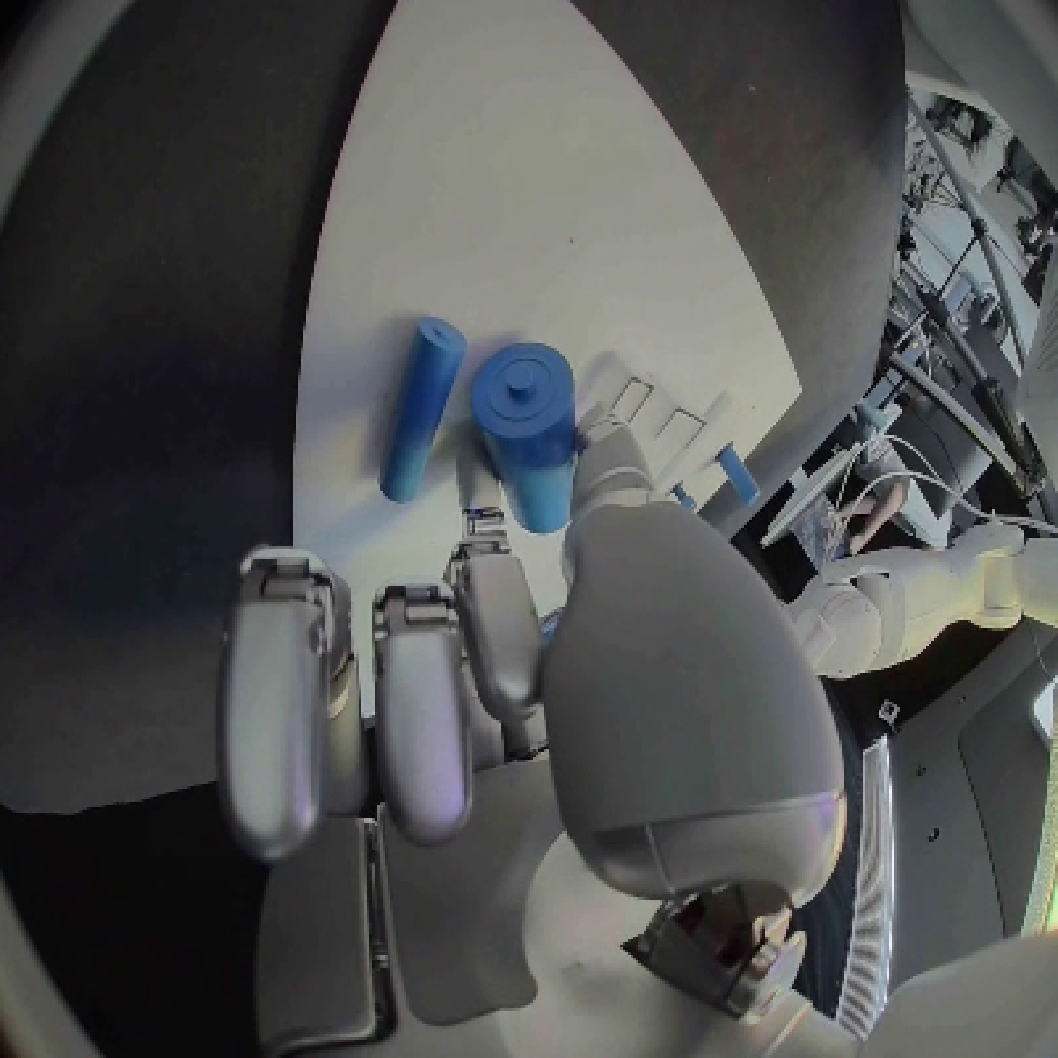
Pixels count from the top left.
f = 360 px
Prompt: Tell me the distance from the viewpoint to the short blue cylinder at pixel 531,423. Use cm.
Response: Around 10.4 cm.

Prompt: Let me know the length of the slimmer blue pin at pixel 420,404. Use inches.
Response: About 1.9 in, I think.

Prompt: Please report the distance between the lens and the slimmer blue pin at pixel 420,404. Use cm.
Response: Approximately 9.0 cm.

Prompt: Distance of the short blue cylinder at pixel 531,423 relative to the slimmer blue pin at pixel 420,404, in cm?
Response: I get 3.3 cm.

